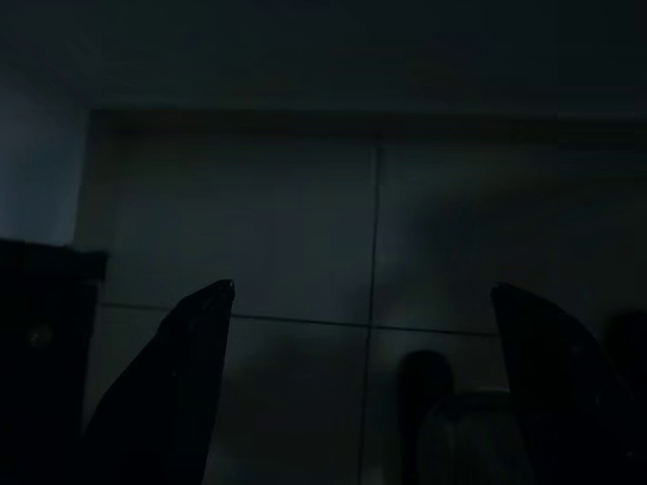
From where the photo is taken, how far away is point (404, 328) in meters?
0.61

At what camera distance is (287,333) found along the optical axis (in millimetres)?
621

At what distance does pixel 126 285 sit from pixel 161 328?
0.62 m

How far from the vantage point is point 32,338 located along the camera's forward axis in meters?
0.53

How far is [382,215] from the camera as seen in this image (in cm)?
63.6

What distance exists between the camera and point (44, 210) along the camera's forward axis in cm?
55.1

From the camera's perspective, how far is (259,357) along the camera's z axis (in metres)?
0.62

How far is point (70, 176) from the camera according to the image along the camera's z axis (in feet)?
1.93

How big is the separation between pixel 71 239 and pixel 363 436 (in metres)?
0.44

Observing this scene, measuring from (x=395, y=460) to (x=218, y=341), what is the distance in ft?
1.81

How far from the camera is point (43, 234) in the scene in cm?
55.3

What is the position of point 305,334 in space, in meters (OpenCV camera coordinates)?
(-0.024, 0.120, 0.619)

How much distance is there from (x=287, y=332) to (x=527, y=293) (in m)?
0.54

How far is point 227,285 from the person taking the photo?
10.3 centimetres

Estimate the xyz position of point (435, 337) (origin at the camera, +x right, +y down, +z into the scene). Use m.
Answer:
(0.143, 0.120, 0.603)

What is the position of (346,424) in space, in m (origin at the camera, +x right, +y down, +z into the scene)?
(0.029, 0.229, 0.595)

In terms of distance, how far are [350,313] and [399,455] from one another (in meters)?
0.18

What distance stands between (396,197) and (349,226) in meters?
0.07
